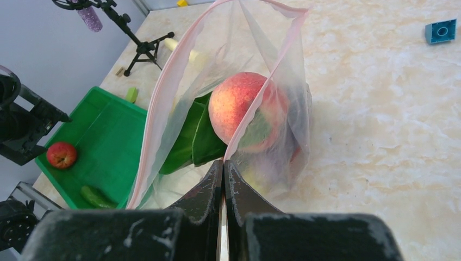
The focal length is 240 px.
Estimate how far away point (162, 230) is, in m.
0.032
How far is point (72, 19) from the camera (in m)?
0.725
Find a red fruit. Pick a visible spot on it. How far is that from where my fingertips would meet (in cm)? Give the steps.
Where the fingertips would meet: pixel (224, 164), depth ≈ 14.9 cm
Red fruit: pixel (61, 153), depth ≈ 58.4 cm
Ahead = object depth - fingertip depth = 58.4 - 14.9 = 43.5 cm
Right of the fingertips ≈ -42.1 cm
Down from the fingertips ≈ 3.3 cm
Total distance = √(ahead² + right² + down²) = √(43.5² + (-42.1)² + 3.3²) = 60.6 cm
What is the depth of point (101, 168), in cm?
57.1
